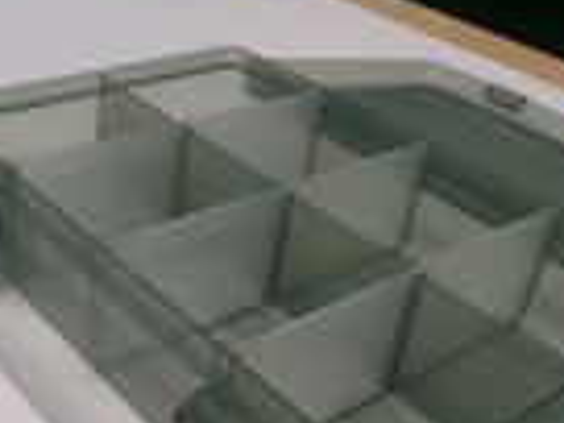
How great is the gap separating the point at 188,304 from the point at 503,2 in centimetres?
139.0

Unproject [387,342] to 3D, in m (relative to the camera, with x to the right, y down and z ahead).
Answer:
(0.026, 0.034, 0.236)

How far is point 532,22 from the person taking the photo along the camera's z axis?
1526mm

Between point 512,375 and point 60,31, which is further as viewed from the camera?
point 60,31

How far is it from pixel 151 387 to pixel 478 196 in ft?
0.417

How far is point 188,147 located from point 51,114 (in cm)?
5.4

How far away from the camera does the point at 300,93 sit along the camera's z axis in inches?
12.68

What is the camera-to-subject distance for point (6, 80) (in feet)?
1.326

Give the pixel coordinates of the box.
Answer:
[337,284]

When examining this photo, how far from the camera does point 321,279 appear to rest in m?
0.259

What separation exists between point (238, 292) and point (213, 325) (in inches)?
0.48

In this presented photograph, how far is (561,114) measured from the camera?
423 mm

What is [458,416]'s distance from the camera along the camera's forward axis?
0.234 meters

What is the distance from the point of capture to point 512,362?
0.212 metres

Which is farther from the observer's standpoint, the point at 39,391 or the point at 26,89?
the point at 26,89

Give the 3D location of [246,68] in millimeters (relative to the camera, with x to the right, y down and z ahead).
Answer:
(-15, -56, 357)

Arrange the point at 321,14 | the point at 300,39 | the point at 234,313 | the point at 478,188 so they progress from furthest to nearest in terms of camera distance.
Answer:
1. the point at 321,14
2. the point at 300,39
3. the point at 478,188
4. the point at 234,313

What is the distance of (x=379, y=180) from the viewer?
291 mm
